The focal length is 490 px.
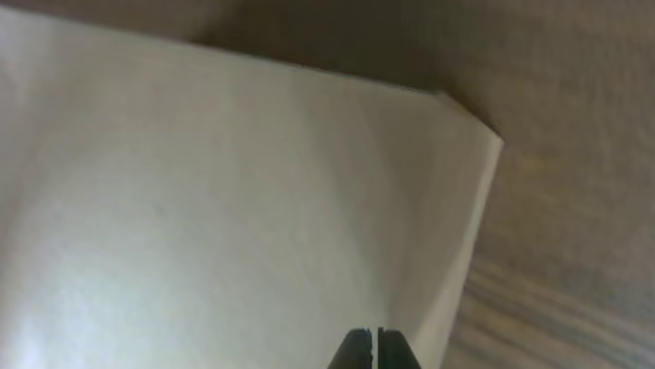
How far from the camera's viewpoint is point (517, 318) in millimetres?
188

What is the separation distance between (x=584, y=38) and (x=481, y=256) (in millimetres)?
95

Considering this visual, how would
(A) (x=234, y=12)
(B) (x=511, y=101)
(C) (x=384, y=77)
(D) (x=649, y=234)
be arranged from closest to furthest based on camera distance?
(D) (x=649, y=234) → (B) (x=511, y=101) → (C) (x=384, y=77) → (A) (x=234, y=12)

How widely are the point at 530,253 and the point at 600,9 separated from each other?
0.098 meters

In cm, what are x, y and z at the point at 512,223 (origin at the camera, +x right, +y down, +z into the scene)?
(7.4, 1.6, 19.0)

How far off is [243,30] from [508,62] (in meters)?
0.134

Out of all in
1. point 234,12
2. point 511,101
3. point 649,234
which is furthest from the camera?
point 234,12

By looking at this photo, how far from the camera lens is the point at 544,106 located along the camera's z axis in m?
0.185

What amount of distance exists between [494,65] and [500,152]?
0.036 m

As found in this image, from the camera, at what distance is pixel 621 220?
0.563 ft

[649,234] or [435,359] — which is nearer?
[649,234]

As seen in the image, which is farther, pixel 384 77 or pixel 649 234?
pixel 384 77

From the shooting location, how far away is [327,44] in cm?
23.0

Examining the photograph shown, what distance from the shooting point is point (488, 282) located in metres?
0.193

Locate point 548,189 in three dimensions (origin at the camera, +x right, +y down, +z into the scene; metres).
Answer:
(0.087, 0.002, 0.184)

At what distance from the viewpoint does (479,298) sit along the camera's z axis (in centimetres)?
19.5

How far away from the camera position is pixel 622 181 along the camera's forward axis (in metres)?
0.172

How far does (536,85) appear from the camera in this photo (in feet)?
0.612

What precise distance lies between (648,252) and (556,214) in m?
0.034

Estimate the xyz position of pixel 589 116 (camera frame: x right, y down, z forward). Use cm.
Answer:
(10.0, -2.6, 17.7)

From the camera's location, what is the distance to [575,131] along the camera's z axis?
0.589 feet

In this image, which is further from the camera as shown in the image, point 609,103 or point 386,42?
point 386,42
